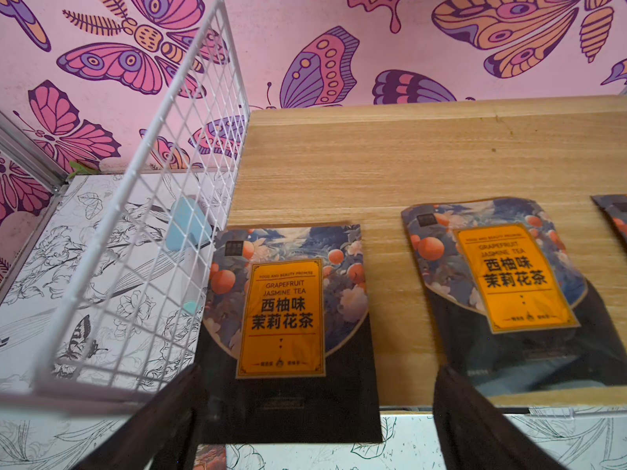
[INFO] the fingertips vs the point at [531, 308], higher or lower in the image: lower
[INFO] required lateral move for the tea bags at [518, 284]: right
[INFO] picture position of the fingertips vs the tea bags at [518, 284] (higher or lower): lower
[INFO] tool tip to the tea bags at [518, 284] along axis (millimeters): 40
